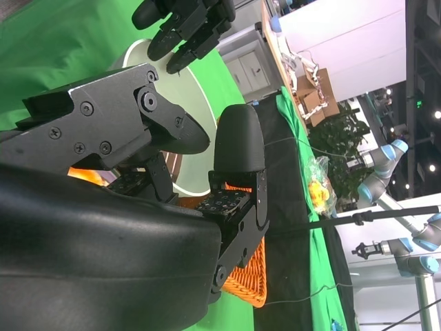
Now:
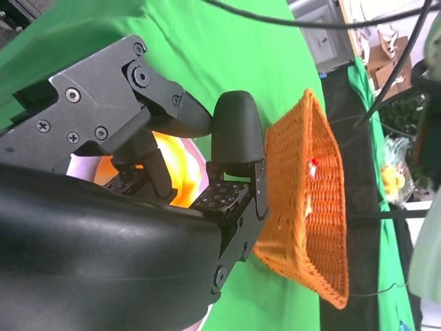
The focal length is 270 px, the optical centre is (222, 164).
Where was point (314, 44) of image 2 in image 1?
[249, 74]
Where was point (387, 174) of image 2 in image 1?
[314, 189]
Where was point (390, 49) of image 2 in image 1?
[314, 78]
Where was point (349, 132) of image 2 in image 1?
[279, 153]
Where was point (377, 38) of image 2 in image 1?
[302, 69]
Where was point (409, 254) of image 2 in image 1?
[340, 258]
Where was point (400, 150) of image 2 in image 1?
[323, 167]
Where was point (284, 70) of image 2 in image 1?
[210, 103]
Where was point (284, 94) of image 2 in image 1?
hidden
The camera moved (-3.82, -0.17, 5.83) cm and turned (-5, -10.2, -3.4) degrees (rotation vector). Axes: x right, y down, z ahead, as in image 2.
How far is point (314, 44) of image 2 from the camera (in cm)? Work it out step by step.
Match in image 1: (249, 74)
Lens distortion: small
Without the rotation = (249, 74) rotated by (5, 10.2, 3.4) degrees = (307, 46)
Parallax in x = 307 - 314 = -7 px, too small to triangulate
Estimated depth ~ 201.9 cm
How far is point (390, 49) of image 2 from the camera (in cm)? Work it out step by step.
Match in image 1: (314, 78)
Lens distortion: small
Without the rotation = (314, 78) rotated by (5, 10.2, 3.4) degrees = (383, 50)
Parallax in x = 383 - 390 = -7 px, too small to triangulate
Estimated depth ~ 196.6 cm
